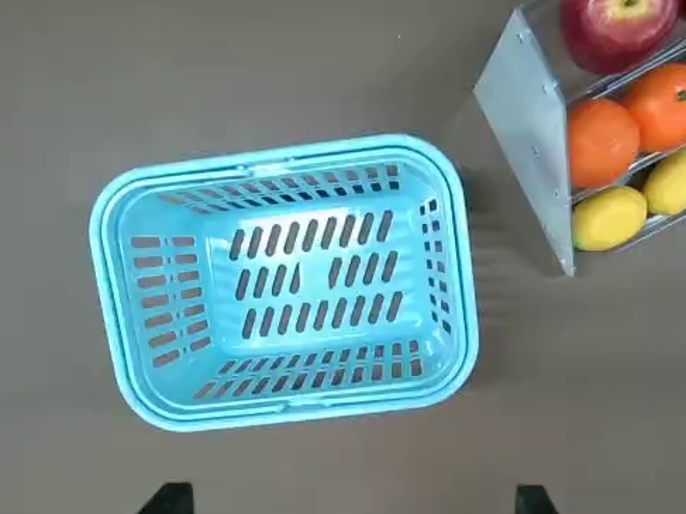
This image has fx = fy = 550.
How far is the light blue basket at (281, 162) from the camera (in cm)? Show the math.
Real span: about 32.1 cm
Edges: (101, 308), (472, 262)
Span in the image = sqrt((472 - 101)^2 + (308 - 262)^2) = 374 px
Depth = focal length * real span / span in the image = 550 * 32.1 / 374 = 47.2 cm
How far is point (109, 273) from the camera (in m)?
0.468
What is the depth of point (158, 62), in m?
0.618
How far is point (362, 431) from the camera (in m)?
0.668
